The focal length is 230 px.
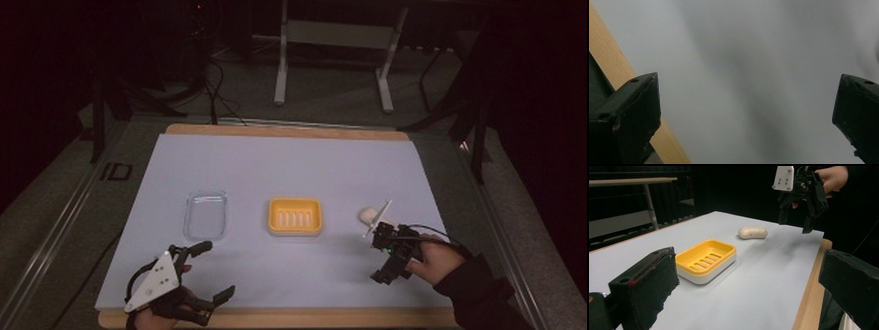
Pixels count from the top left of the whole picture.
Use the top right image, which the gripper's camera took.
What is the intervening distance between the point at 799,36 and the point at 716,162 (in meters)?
0.12

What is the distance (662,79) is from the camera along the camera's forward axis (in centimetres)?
17.0

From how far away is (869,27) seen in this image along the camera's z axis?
0.16 m

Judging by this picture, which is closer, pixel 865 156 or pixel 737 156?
pixel 865 156

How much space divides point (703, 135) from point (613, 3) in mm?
118

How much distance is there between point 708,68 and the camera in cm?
16.8

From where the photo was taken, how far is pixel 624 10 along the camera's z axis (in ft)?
0.52

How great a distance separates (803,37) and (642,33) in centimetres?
11.6

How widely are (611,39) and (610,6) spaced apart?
0.03 meters

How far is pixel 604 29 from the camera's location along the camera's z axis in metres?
0.18

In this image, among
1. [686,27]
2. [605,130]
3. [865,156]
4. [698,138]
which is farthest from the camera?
[698,138]

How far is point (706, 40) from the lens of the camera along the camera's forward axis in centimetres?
16.3

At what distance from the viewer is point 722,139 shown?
0.594 feet

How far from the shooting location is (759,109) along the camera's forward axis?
0.575 feet

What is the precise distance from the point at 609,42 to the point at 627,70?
0.088 ft

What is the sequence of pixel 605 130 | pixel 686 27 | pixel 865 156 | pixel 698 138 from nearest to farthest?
pixel 605 130 → pixel 865 156 → pixel 686 27 → pixel 698 138

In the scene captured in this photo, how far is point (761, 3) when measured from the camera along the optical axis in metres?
0.16

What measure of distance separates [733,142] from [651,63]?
0.09 meters

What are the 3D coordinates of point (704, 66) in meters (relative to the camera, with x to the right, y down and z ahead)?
(-0.022, -0.012, 0.167)

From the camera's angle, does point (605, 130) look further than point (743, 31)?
No

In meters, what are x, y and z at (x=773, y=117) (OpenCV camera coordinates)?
(0.030, 0.027, 0.177)

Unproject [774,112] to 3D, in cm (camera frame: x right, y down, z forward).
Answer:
(3.0, 2.3, 17.6)

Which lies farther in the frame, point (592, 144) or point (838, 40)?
point (838, 40)
